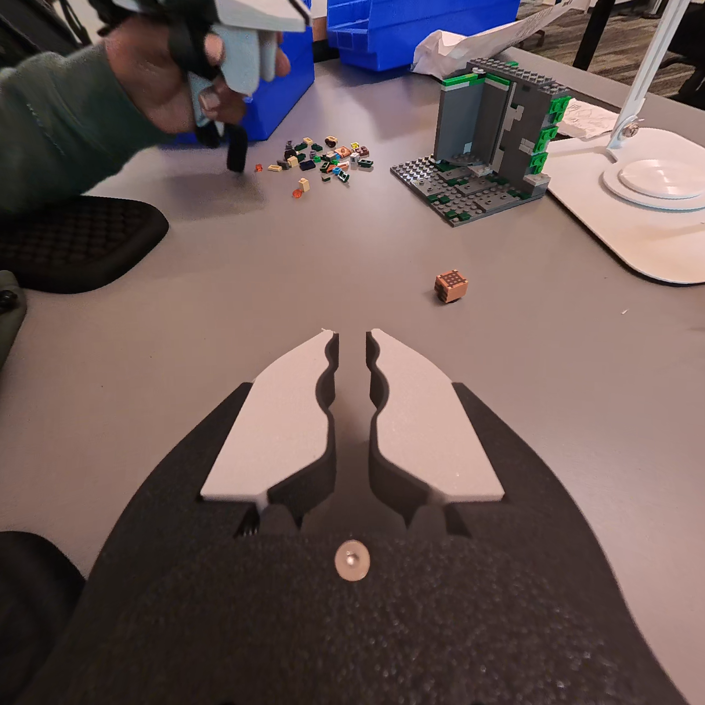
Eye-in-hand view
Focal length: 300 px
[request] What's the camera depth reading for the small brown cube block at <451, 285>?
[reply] 20.3 cm
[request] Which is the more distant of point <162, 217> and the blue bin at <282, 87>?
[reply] The blue bin at <282, 87>
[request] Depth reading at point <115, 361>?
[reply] 21.3 cm
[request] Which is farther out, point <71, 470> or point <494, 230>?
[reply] Point <494, 230>
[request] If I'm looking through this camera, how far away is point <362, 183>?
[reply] 32.6 cm
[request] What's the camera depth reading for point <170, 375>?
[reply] 20.1 cm
